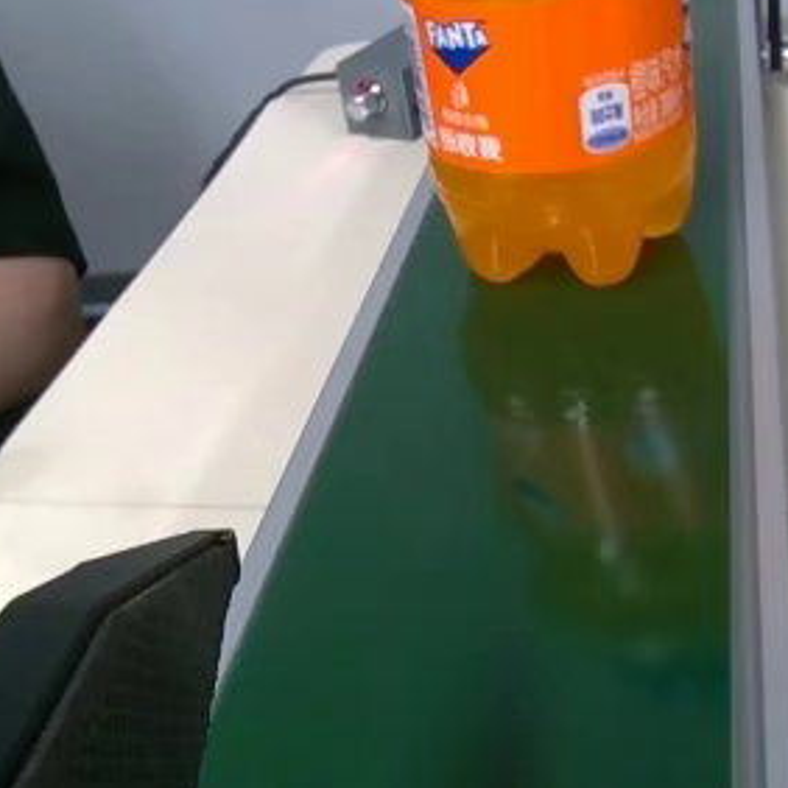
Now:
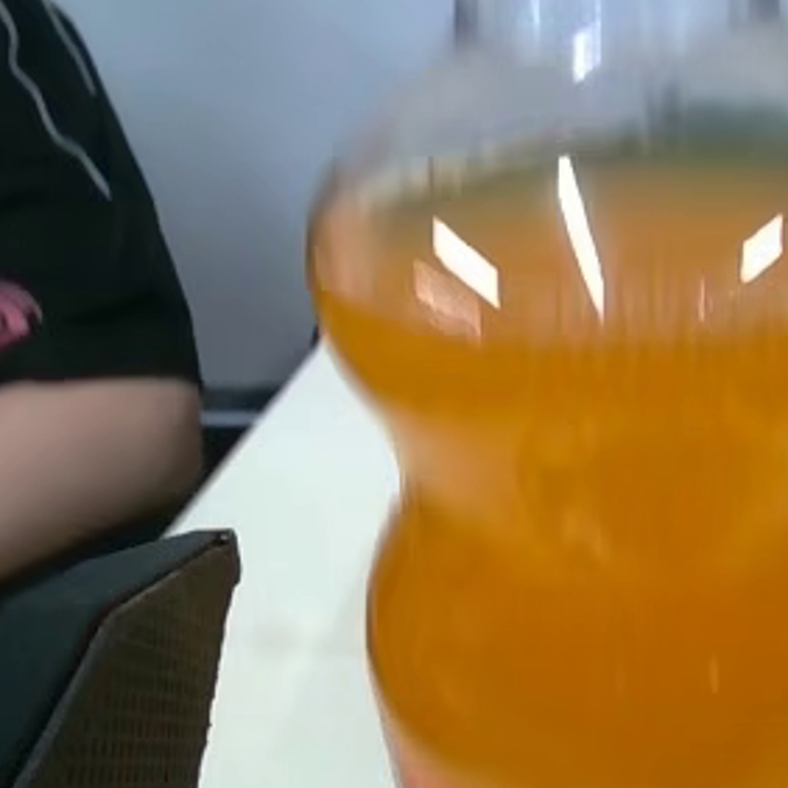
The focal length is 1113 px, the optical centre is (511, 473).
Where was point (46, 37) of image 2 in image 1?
out of view
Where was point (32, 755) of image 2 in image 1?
on the gripper
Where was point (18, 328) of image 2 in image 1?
out of view
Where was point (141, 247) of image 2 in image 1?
out of view
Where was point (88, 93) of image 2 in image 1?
out of view
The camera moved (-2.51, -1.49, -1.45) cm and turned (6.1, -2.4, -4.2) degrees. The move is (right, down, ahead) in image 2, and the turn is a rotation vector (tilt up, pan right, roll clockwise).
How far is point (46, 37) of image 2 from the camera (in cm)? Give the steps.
Same point in image 1: out of view, so can't triangulate
Estimated depth ≈ 55.2 cm
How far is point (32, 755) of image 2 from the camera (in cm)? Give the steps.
Same point in image 1: it moves with the camera, so can't triangulate
Estimated depth ≈ 6.3 cm
